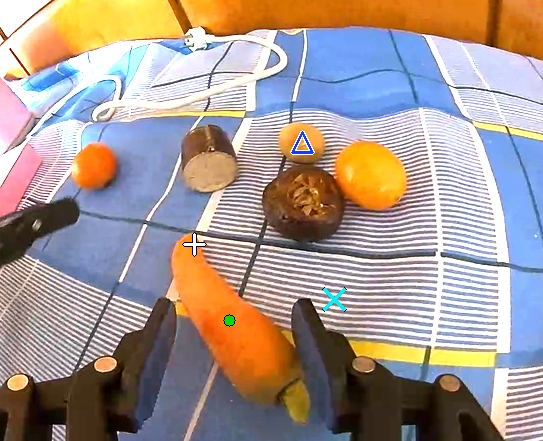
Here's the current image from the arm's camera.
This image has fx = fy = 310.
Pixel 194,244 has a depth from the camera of 16 centimetres.
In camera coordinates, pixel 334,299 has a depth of 13 centimetres.
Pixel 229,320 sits 11 centimetres from the camera.
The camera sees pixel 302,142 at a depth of 17 centimetres.
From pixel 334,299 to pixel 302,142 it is 9 centimetres.
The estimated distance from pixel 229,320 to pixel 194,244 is 6 centimetres.
